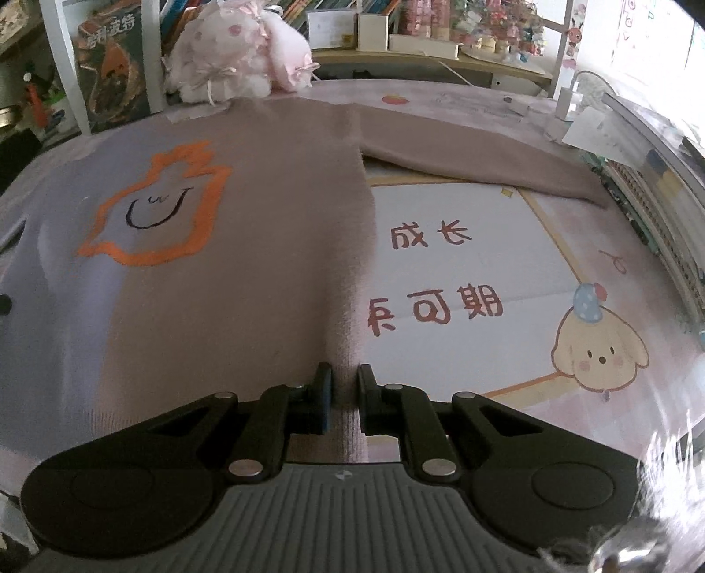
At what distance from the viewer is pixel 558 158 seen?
0.31 meters

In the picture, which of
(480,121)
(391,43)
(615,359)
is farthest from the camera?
(391,43)

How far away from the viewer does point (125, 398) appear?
5.48 inches

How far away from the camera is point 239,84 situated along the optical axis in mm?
382

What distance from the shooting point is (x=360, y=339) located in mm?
154

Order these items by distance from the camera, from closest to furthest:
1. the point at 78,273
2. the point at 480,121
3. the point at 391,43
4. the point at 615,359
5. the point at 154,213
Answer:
the point at 615,359
the point at 78,273
the point at 154,213
the point at 480,121
the point at 391,43

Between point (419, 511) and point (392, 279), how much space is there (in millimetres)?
172

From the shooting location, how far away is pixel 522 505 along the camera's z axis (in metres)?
0.04

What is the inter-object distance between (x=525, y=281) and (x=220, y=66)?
460 mm

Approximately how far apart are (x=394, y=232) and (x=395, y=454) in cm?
15.5

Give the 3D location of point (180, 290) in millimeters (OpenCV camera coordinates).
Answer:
(-104, -2, 197)

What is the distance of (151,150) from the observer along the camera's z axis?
31.7 centimetres

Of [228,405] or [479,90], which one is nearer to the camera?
[228,405]

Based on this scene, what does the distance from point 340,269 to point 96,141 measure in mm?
520

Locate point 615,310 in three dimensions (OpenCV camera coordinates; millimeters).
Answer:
(213, 13, 189)

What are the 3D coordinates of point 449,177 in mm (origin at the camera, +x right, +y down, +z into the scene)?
(100, -107, 279)

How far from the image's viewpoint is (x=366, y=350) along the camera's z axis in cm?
17.9

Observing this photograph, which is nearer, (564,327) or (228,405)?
(228,405)

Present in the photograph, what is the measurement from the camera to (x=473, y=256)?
0.724ft

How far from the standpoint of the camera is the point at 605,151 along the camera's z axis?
25.5 cm

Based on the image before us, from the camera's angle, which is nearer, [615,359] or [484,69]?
[615,359]

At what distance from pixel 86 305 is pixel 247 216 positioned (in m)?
0.14

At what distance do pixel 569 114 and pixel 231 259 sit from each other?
18.22 inches
